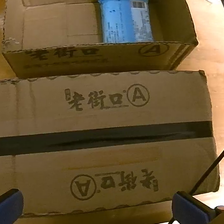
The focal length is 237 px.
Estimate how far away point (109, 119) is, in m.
0.23
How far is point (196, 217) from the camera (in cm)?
10.2
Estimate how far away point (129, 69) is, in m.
0.31
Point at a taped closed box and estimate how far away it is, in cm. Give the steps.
Location: (98, 132)
Endpoints: (98, 73), (107, 208)
Span in pixels = sqrt((107 - 98)**2 + (208 - 73)**2) = 135 px
Physical span ~ 13.1 cm
Distance from the camera = focal length * physical span / span in pixels = 237 * 13.1 / 135 = 23.0 cm
